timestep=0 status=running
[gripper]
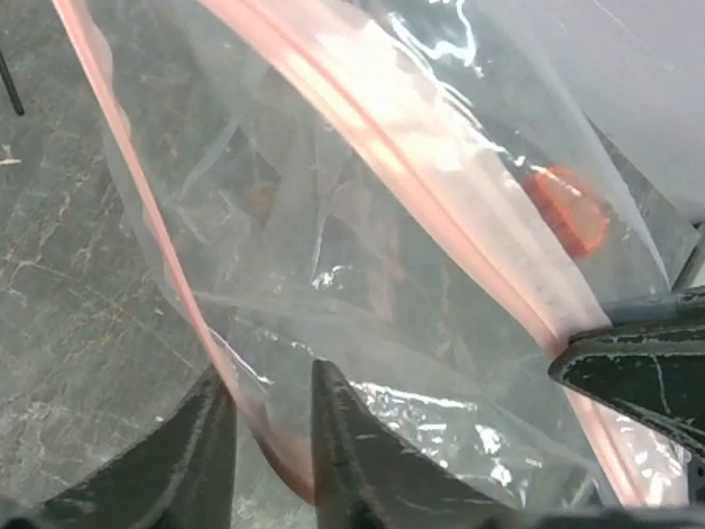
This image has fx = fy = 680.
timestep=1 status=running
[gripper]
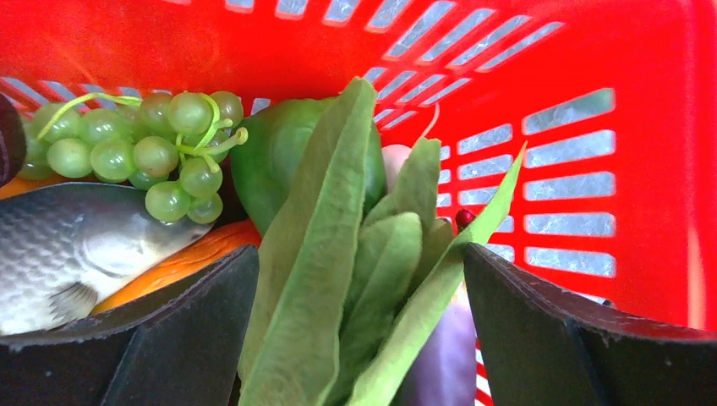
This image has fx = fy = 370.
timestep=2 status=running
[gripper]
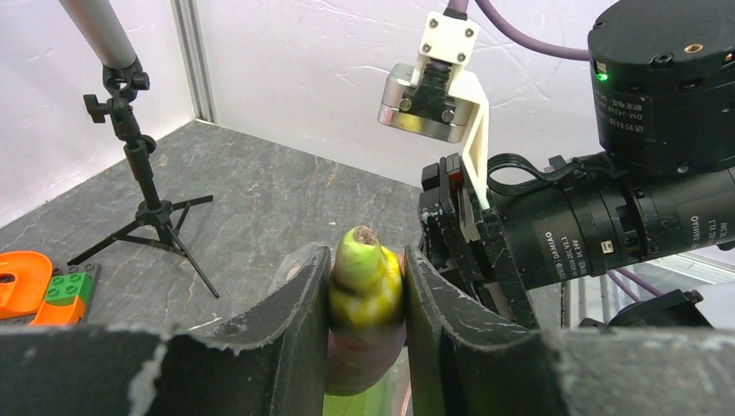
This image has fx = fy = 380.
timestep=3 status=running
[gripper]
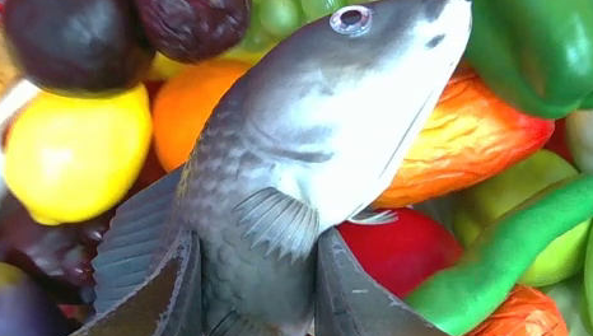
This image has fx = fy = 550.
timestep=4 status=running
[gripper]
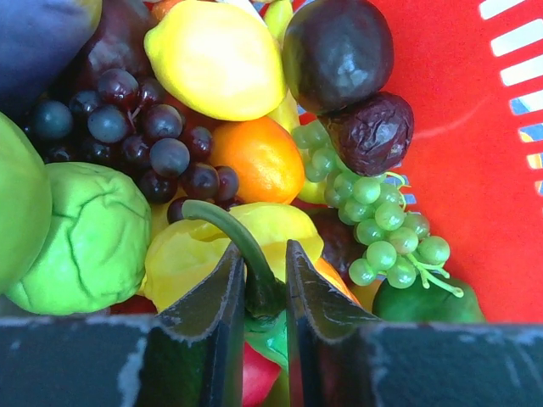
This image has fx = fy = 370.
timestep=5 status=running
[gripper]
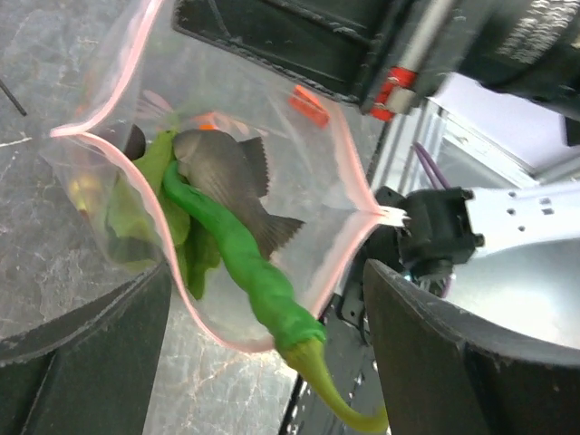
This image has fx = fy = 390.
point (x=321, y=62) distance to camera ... 6.1 in
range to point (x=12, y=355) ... 2.4 in
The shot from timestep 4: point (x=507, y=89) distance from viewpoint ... 7.2 in
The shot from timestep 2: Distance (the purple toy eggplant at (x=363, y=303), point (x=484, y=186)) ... 3.5 in
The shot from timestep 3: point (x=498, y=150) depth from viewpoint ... 9.5 in
